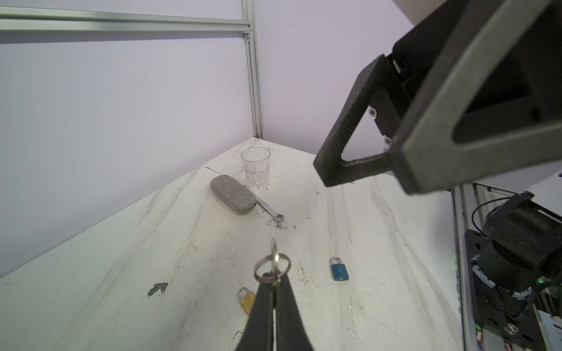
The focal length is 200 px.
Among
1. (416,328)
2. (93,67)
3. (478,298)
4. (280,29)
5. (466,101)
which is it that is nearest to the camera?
(466,101)

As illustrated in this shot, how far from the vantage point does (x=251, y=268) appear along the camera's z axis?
0.377m

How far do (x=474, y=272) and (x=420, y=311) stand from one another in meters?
0.133

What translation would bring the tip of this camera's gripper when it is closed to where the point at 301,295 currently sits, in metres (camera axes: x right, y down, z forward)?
(0.044, 0.142, 0.239)

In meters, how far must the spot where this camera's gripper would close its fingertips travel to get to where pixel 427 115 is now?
0.088

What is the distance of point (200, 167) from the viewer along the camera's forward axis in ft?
2.234

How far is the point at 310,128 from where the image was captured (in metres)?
0.769

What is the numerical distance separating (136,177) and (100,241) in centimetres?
17.2

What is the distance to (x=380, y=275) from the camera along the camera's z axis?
0.357m

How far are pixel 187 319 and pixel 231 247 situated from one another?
133 mm

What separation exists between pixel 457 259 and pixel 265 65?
76.9cm

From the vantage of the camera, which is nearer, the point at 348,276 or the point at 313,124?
the point at 348,276

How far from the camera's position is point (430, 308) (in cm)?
31.1

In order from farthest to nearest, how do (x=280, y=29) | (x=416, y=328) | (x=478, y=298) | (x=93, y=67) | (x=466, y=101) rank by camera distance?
(x=280, y=29) > (x=93, y=67) > (x=478, y=298) > (x=416, y=328) > (x=466, y=101)

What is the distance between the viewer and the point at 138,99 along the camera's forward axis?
1.667ft

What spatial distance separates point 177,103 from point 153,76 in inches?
3.35

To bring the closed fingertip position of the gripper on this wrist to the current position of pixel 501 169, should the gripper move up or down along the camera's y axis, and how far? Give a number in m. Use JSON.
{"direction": "up", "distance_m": 0.052}

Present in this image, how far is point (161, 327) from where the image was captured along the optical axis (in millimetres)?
303

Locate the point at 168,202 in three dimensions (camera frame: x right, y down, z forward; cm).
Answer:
(-29.3, 7.5, 53.9)

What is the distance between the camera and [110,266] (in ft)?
1.279

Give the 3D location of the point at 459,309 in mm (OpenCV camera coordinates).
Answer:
(289, 200, 310)

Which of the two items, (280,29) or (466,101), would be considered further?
(280,29)

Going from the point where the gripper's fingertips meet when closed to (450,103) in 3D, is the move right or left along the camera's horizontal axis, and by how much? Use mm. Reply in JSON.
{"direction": "right", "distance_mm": 48}

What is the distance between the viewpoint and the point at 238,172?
2.129 ft

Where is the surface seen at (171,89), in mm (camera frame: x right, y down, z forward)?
(-299, -224, 565)

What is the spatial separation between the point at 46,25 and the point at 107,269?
42.4cm

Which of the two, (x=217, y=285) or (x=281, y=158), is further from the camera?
(x=281, y=158)
